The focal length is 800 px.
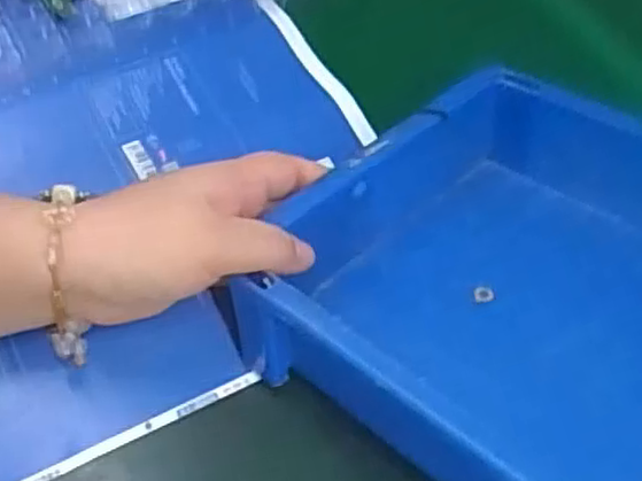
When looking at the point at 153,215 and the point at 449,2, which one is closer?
the point at 153,215

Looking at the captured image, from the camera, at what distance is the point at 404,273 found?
1.355 ft

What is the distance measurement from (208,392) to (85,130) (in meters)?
0.173

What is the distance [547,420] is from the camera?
35.2 cm

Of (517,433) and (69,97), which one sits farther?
(69,97)

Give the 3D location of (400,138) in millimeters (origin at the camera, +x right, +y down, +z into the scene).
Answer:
(39, -52, 410)

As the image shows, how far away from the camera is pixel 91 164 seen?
1.460 feet

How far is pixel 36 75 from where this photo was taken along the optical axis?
0.452 metres

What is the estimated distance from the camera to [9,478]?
347 mm

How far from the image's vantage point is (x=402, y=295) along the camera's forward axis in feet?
1.320

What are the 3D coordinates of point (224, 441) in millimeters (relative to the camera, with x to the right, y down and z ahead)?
(-45, 92, 370)

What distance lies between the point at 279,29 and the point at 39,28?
0.495ft

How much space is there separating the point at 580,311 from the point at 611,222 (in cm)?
7.1

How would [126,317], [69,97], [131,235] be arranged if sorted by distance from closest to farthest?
[131,235] → [126,317] → [69,97]

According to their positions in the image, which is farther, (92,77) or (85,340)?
(92,77)

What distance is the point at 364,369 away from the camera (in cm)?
30.4

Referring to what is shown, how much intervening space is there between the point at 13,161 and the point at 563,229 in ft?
0.987

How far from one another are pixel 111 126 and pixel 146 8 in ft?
0.311

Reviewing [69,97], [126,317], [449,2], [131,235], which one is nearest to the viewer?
[131,235]

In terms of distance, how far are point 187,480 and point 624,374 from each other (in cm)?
19.6

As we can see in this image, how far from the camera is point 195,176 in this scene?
13.44 inches

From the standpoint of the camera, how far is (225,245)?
0.330 meters

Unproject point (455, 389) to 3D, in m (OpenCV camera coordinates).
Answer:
(0.057, 0.064, 0.362)
